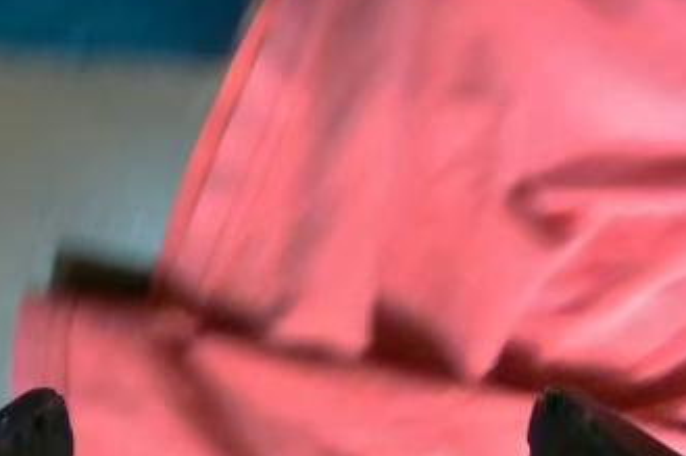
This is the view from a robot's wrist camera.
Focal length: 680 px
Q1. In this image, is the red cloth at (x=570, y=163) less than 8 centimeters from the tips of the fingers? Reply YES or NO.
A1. NO

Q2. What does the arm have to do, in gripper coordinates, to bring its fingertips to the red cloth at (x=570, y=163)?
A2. 9.4 centimeters right, then 2.7 centimeters down, then 14.7 centimeters forward

